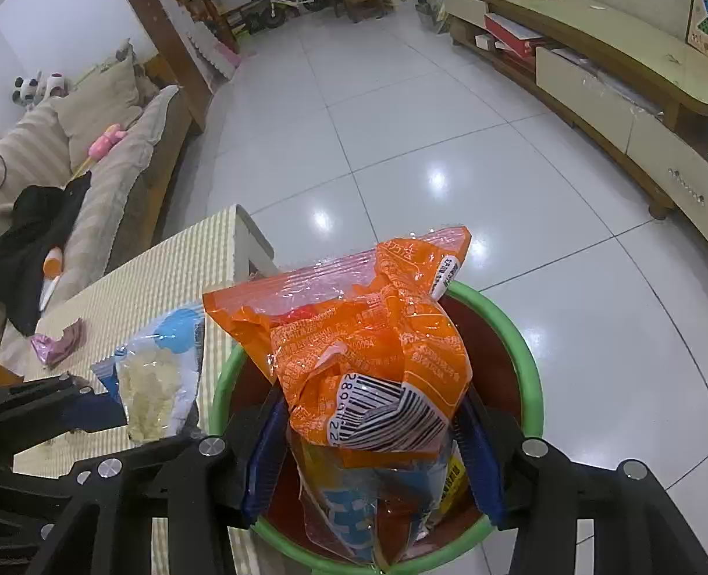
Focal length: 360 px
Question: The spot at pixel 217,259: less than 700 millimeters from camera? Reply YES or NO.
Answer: YES

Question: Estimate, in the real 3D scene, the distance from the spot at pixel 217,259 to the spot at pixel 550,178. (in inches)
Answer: approximately 37.2 inches

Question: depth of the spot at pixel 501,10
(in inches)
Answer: approximately 39.3 inches

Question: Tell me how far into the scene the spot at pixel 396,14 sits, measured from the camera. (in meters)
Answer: approximately 2.313 meters

